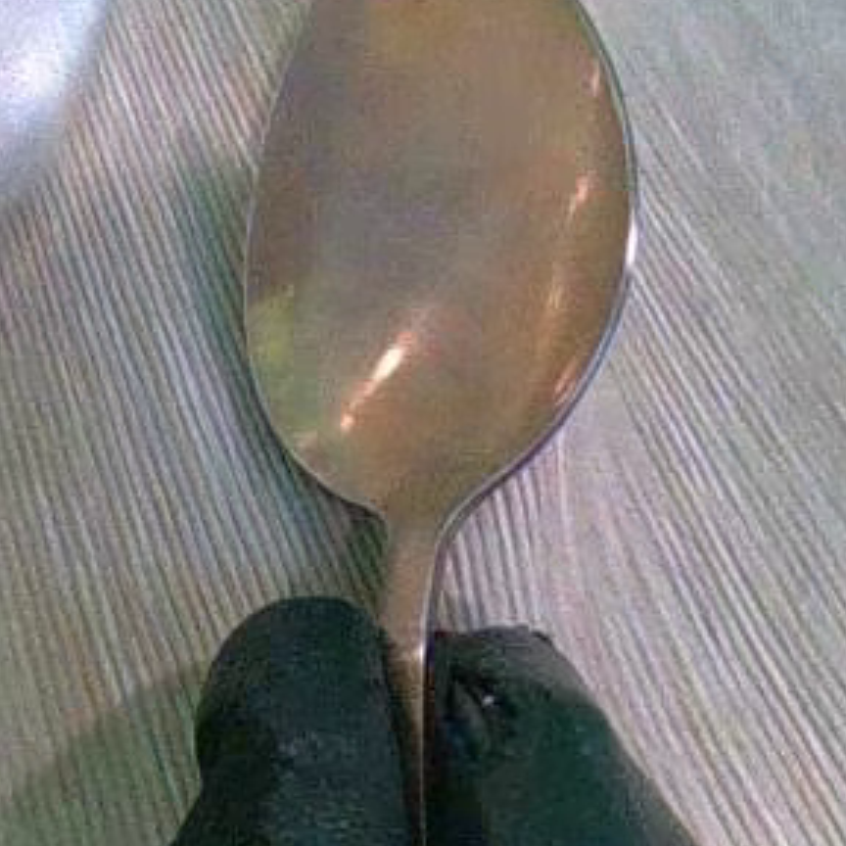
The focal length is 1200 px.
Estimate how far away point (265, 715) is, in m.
0.07
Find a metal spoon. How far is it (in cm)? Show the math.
Pixel: (439, 201)
Edge pixels: (245, 325), (565, 410)
Apparent size = √((565 − 245)² + (410 − 325)²) = 331 px
Physical size ≈ 3.1 cm
Depth = focal length × physical size / apparent size = 1200 × 3.1 / 331 = 11.2 cm
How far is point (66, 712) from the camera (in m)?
0.12
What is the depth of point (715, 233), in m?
0.13
